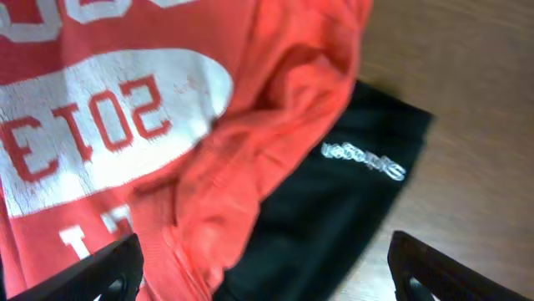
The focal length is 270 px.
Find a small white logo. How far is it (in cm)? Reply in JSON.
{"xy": [362, 160], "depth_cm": 16.5}
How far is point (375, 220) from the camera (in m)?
0.169
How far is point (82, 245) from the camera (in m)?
0.131
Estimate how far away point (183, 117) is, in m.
0.138
